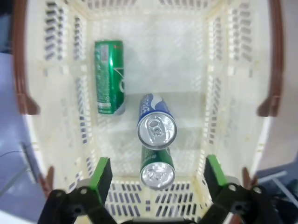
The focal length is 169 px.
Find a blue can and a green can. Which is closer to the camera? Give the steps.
Blue can: at (156, 122), depth ≈ 20.6 cm
Green can: at (110, 77), depth ≈ 26.7 cm
Comparison: 20.6 < 26.7
Answer: blue can
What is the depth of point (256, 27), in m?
0.14
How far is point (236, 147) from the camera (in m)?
0.20
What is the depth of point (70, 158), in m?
0.23
